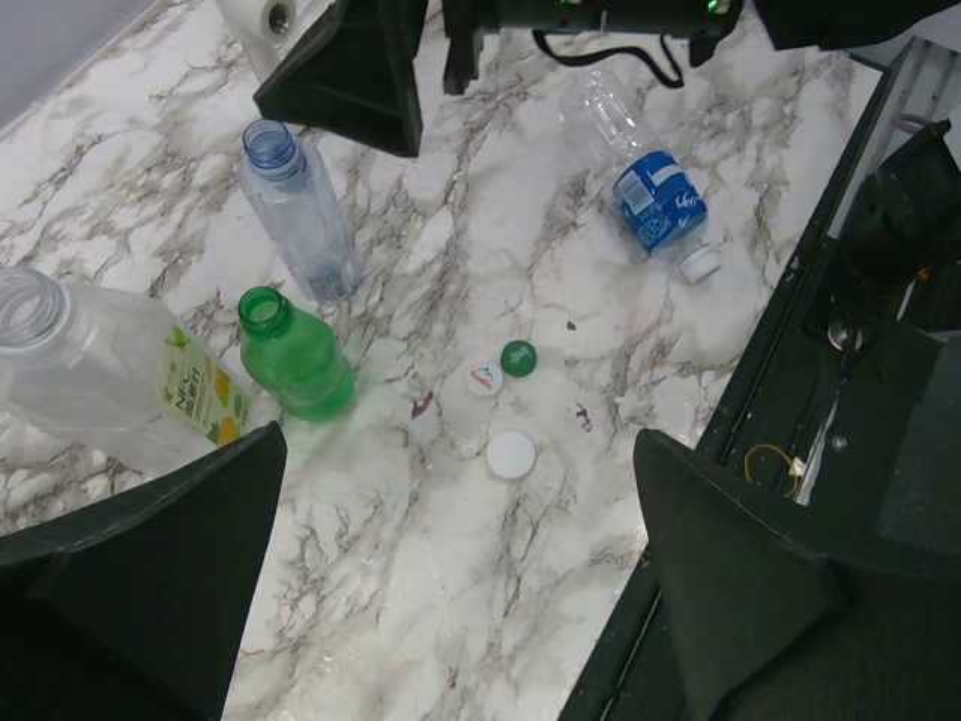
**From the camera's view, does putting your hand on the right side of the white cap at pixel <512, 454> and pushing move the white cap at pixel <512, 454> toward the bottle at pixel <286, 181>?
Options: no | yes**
yes

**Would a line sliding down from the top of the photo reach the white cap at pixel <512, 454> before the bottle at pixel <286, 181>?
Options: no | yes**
no

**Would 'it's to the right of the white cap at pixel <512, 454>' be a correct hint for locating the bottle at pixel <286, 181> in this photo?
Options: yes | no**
no

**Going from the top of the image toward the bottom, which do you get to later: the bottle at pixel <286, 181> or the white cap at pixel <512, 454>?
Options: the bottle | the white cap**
the white cap

